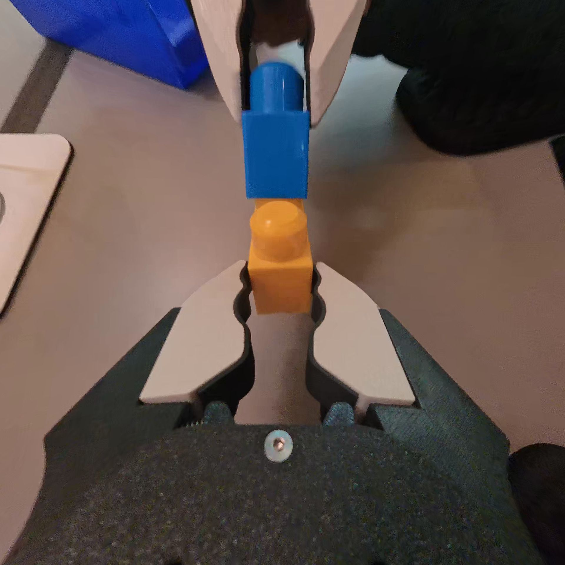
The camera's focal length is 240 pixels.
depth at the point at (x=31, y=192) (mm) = 246
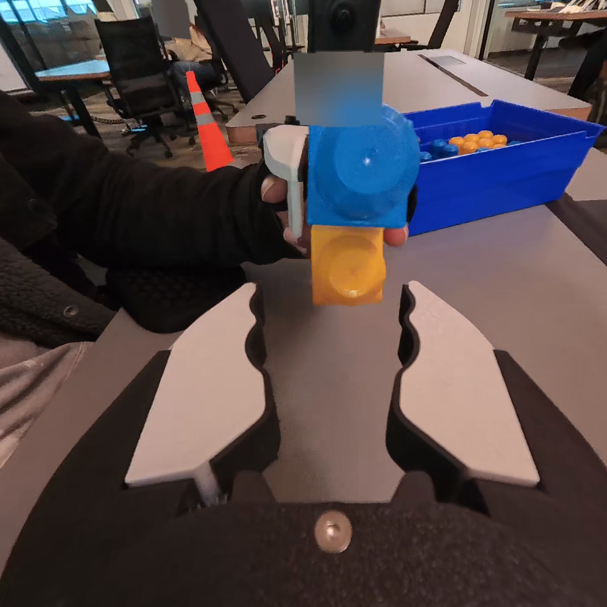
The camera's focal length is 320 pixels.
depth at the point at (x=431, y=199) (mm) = 389
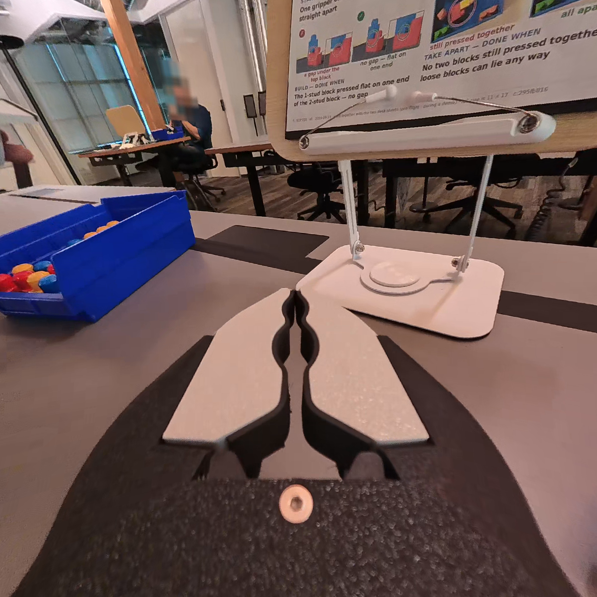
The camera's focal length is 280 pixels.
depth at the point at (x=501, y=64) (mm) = 209
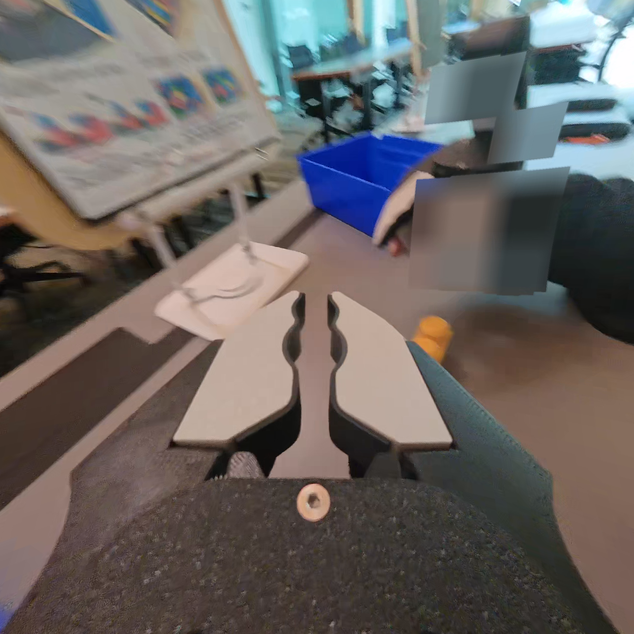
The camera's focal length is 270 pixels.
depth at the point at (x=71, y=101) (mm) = 242
